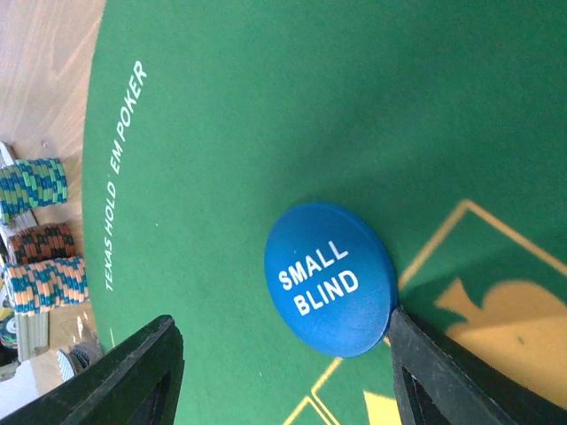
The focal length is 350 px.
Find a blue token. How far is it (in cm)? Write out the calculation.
Pixel: (328, 266)
Edges: (286, 211), (374, 344)
Span in pixels = sqrt((374 - 286)^2 + (344 - 211)^2) = 159 px
Actual span: about 4.7 cm
Depth = focal length * actual span / span in pixels = 350 * 4.7 / 159 = 10.3 cm
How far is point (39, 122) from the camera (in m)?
0.305
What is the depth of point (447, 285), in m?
0.084
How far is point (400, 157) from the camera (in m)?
0.087
